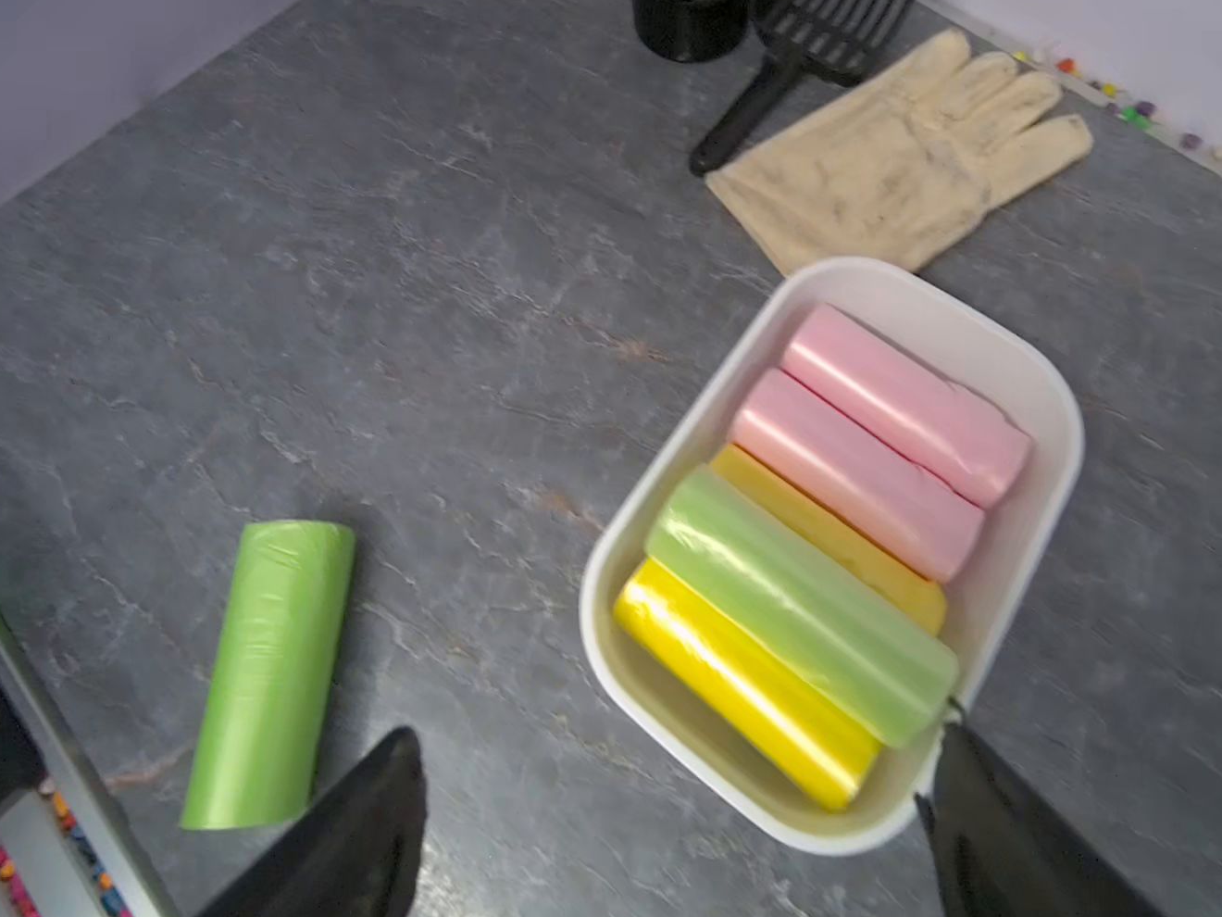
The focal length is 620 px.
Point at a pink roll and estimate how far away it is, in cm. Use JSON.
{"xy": [789, 426], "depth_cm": 31.9}
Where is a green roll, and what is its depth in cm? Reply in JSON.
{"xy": [294, 558], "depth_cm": 30.6}
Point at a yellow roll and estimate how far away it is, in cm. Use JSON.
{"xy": [819, 747], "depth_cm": 26.3}
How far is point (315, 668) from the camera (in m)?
0.30
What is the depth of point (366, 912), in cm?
7.7
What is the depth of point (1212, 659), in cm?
32.1
